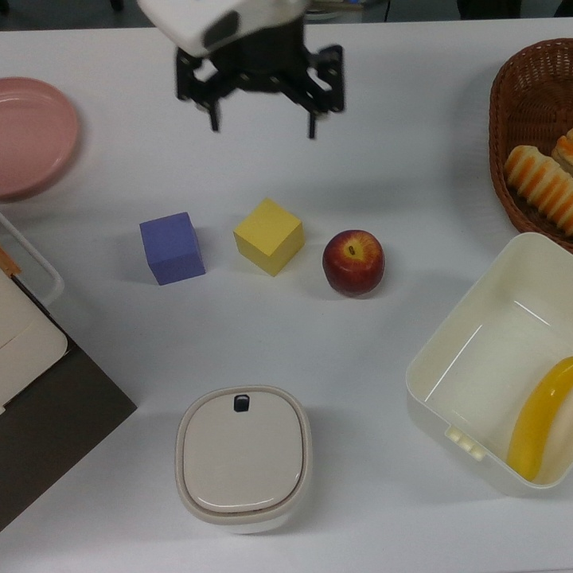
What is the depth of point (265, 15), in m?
0.52
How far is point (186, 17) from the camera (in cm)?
48.6
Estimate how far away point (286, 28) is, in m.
0.55
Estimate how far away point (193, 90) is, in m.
0.64
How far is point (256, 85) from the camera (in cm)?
62.6
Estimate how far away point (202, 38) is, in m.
0.50
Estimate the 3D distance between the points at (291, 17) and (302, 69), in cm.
6.6
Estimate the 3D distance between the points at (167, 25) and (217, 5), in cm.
3.8
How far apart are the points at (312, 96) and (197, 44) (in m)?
0.17
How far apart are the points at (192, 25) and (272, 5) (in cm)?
6.3
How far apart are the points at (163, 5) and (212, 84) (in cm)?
14.1
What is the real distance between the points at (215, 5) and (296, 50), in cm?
10.7
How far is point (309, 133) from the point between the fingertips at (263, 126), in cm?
4.8
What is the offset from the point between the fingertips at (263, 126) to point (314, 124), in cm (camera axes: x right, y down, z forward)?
5.1, 0.1, -1.5
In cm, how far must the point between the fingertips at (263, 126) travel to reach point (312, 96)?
6.6
